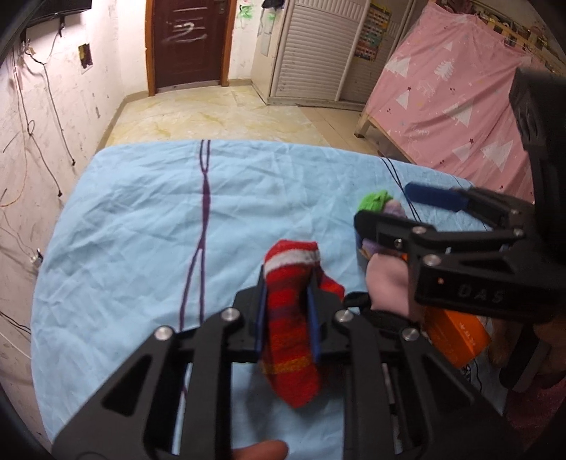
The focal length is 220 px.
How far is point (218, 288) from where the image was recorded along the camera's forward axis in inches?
4.74

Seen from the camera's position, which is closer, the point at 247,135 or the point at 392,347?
the point at 392,347

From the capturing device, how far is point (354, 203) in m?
0.185

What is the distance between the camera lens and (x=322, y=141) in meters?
1.623

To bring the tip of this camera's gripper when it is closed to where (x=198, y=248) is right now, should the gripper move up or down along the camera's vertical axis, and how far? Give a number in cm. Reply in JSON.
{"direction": "up", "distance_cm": 1.9}

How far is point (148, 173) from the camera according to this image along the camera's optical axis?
0.513 ft

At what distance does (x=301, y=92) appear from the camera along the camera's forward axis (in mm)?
1839

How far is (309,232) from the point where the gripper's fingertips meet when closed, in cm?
4.3

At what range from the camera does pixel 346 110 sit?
6.952 feet

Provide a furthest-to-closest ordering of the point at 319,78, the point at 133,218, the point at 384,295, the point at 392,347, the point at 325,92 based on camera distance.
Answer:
the point at 325,92 → the point at 319,78 → the point at 133,218 → the point at 384,295 → the point at 392,347

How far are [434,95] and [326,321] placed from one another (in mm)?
1652

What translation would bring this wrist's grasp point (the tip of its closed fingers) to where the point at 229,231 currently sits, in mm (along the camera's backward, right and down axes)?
(-14, -38, -30)

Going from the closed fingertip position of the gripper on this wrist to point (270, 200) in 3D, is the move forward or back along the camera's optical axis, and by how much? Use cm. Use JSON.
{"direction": "forward", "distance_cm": 3.7}

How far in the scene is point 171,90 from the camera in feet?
5.939

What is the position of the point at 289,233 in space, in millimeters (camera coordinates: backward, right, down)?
(-154, 3, 7)

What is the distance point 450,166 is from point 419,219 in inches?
52.11

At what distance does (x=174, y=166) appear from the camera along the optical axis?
0.168m

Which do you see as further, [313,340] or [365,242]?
[365,242]

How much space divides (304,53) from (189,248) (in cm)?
203.4

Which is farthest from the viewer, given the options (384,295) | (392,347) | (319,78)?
(319,78)

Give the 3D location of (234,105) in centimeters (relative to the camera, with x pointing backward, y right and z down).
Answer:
(-173.6, -47.3, -106.6)

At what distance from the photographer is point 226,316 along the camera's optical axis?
0.074 metres

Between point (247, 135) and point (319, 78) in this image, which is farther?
point (319, 78)

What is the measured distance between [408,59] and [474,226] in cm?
163.0

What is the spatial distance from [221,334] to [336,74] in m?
2.317

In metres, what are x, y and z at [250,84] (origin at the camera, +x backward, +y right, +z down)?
(-2.092, -0.408, -1.579)

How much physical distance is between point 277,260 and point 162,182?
123 mm
